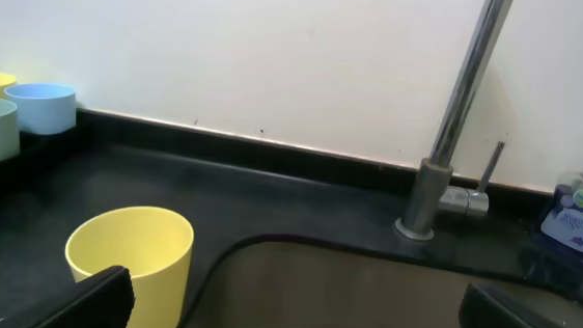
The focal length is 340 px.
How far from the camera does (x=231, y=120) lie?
1.605 feet

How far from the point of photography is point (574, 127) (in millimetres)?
443

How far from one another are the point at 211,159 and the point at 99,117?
16.8 centimetres

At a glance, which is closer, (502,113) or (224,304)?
(224,304)

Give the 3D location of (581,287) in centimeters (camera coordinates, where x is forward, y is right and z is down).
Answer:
(35.8, 31.5, 13.3)

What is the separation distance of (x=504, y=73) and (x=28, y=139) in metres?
0.597

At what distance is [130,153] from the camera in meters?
0.498

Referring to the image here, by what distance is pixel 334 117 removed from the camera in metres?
0.472

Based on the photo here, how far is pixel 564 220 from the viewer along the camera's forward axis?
39.9cm

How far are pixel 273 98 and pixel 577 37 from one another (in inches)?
14.88

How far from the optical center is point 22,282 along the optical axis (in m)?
0.274

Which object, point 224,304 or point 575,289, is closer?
point 224,304

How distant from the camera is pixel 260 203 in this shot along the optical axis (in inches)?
16.63

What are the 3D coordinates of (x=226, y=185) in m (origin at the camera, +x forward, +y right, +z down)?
(0.453, -0.086, 0.028)

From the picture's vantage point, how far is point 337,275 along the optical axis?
1.212ft

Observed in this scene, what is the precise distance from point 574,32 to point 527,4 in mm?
68

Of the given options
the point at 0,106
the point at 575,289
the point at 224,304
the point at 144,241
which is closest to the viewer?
the point at 144,241

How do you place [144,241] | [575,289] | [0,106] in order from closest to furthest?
[144,241] → [575,289] → [0,106]

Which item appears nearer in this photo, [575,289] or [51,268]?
[51,268]

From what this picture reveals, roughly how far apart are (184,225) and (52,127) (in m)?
0.300

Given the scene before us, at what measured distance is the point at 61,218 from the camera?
35.1 centimetres

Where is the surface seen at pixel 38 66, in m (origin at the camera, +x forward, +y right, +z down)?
(0.488, -0.359, -0.138)

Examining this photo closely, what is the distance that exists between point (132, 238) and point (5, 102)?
0.272 metres
